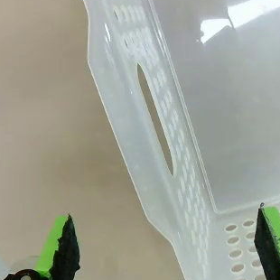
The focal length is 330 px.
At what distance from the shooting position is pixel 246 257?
17.8 cm

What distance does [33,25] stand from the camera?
0.189 meters

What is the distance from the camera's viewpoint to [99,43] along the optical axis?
4.48 inches

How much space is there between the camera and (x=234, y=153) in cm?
20.0

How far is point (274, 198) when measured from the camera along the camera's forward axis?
0.208 m

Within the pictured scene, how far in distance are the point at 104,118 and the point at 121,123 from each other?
83 mm

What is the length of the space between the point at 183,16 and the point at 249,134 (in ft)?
0.266

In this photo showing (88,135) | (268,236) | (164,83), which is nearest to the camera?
(268,236)

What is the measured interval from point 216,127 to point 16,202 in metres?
0.160

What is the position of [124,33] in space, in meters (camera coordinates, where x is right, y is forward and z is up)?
(-0.007, 0.127, 0.042)

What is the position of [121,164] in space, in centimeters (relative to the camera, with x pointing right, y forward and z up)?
(-1.2, 21.4, -1.6)

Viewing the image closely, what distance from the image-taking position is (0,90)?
0.208m

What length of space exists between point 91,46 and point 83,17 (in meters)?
0.081

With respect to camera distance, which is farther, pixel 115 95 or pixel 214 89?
pixel 214 89

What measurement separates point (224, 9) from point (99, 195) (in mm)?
146

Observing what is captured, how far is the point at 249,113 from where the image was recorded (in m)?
0.189

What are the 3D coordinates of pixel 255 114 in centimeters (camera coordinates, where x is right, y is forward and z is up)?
(6.9, 18.9, 1.5)

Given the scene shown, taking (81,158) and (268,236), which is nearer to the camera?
(268,236)

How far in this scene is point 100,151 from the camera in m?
0.213

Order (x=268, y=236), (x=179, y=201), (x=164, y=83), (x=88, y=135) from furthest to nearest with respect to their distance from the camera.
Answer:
(x=88, y=135) → (x=164, y=83) → (x=179, y=201) → (x=268, y=236)

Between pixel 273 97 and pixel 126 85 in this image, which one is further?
pixel 273 97

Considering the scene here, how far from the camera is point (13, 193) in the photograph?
23.7cm
